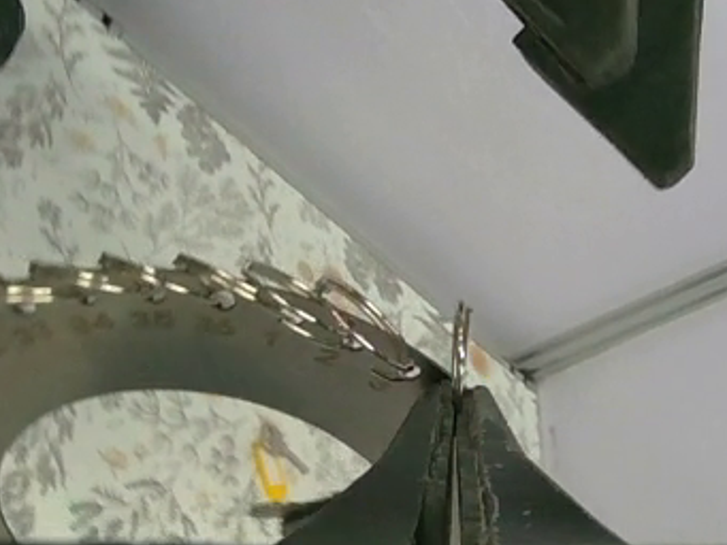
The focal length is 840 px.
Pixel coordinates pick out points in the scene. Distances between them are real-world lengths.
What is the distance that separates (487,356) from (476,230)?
15.3cm

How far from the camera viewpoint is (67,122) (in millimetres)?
617

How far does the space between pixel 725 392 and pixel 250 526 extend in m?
0.544

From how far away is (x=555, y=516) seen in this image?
0.085 m

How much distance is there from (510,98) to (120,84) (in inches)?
13.69

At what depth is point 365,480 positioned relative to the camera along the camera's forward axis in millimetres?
100

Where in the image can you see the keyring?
(137, 343)

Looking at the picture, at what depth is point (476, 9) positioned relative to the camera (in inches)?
28.78

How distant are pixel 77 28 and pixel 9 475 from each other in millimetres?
357

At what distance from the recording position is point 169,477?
0.547 meters

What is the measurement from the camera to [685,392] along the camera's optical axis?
896 mm

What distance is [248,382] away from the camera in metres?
0.153

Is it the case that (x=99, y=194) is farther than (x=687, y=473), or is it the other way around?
(x=687, y=473)

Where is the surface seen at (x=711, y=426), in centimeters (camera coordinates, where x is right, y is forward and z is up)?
(37.0, 84.9, -16.5)

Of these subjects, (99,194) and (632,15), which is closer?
(632,15)

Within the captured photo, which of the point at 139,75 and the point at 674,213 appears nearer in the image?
the point at 139,75

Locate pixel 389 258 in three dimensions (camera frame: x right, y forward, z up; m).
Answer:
(0.029, 0.902, 0.014)

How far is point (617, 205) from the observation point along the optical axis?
34.49 inches
